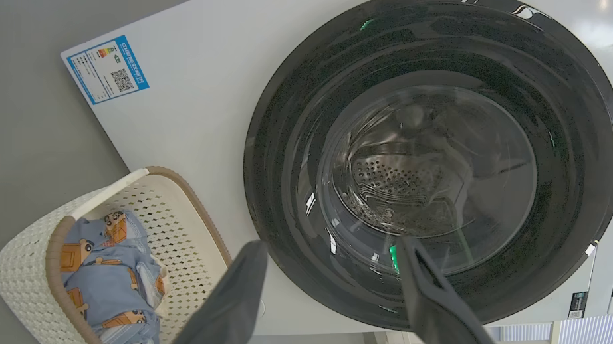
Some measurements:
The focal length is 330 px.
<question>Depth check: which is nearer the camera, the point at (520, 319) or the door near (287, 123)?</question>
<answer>The door near (287, 123).</answer>
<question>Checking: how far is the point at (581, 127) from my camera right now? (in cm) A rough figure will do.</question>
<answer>Approx. 32 cm.</answer>
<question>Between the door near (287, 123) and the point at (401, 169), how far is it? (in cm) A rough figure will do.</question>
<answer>Approx. 18 cm.</answer>
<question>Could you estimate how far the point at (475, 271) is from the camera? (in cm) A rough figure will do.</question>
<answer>Approx. 44 cm.</answer>
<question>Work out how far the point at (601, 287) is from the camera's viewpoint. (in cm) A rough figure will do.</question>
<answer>Approx. 43 cm.</answer>
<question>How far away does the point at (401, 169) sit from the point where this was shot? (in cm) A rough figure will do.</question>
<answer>Approx. 47 cm.</answer>
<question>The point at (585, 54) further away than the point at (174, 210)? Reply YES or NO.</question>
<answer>NO.</answer>
